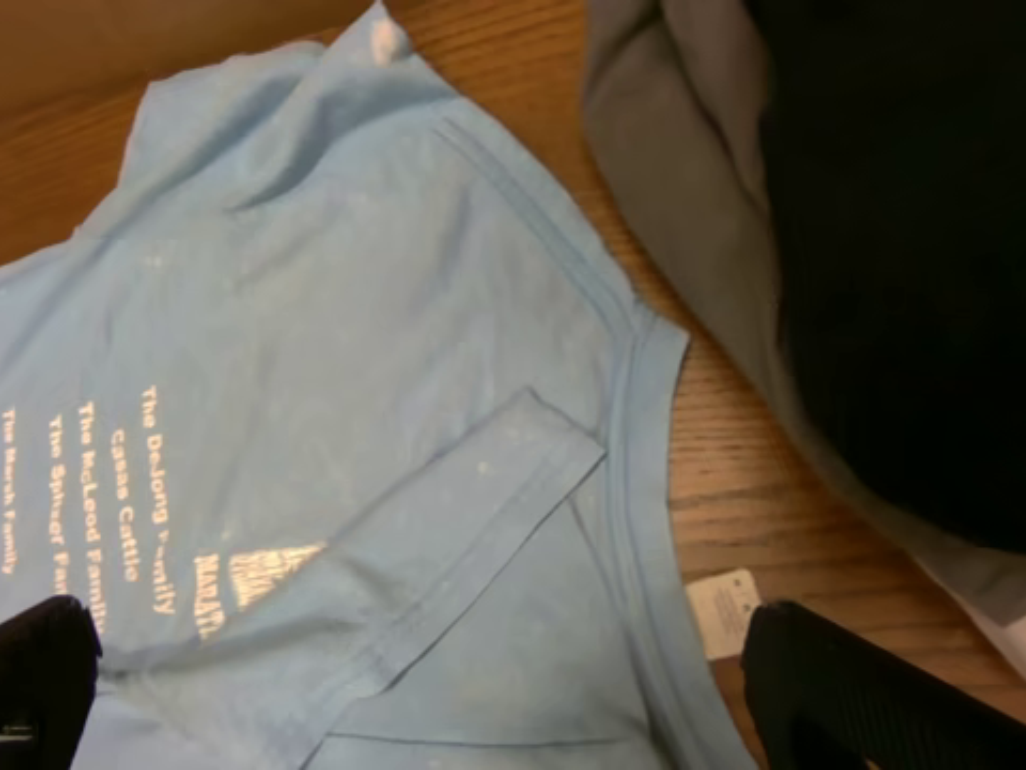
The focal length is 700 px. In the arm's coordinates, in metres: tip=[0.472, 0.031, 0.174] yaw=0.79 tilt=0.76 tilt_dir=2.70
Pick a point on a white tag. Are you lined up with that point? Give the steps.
White tag: pixel (721, 597)
Spot straight below the gripper: (562, 602)
Offset right in the image ≈ 0.055 m
Offset up in the image ≈ 0.003 m
Image right, in the arm's axes = (cos(yaw), sin(yaw)) = (cos(0.79), sin(0.79)) = (0.704, 0.710)
Image up, in the arm's axes = (-sin(yaw), cos(yaw)) = (-0.710, 0.704)
Move = offset right × image right + offset up × image up = 0.055 × (0.704, 0.710) + 0.003 × (-0.710, 0.704) = (0.037, 0.041) m
New position = tip + move = (0.472, 0.031) + (0.037, 0.041) = (0.509, 0.072) m
Distance to move = √(0.037² + 0.041²) = 0.055 m
Lined up (within 0.02 m)? 0.055 ≥ 0.02, so no
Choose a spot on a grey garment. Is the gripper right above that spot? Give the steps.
Grey garment: pixel (674, 95)
Spot straight below the gripper: (562, 602)
Offset right in the image ≈ 0.053 m
Offset up in the image ≈ 0.172 m
Image right, in the arm's axes = (cos(yaw), sin(yaw)) = (cos(0.79), sin(0.79)) = (0.704, 0.710)
Image up, in the arm's axes = (-sin(yaw), cos(yaw)) = (-0.710, 0.704)
Move = offset right × image right + offset up × image up = 0.053 × (0.704, 0.710) + 0.172 × (-0.710, 0.704) = (-0.085, 0.159) m
New position = tip + move = (0.472, 0.031) + (-0.085, 0.159) = (0.387, 0.190) m
Distance to move = √((-0.085)² + 0.159²) = 0.180 m
Lined up (within 0.02 m)? 0.180 ≥ 0.02, so no
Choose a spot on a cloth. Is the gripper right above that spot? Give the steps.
Cloth: pixel (276, 420)
Spot straight below the gripper: (562, 602)
Offset right in the image ≈ -0.127 m
Offset up in the image ≈ 0.078 m
Image right, in the arm's axes = (cos(yaw), sin(yaw)) = (cos(0.79), sin(0.79)) = (0.704, 0.710)
Image up, in the arm's axes = (-sin(yaw), cos(yaw)) = (-0.710, 0.704)
Move = offset right × image right + offset up × image up = -0.127 × (0.704, 0.710) + 0.078 × (-0.710, 0.704) = (-0.145, -0.035) m
New position = tip + move = (0.472, 0.031) + (-0.145, -0.035) = (0.327, -0.004) m
Distance to move = √((-0.145)² + (-0.035)²) = 0.149 m
Lined up (within 0.02 m)? 0.149 ≥ 0.02, so no
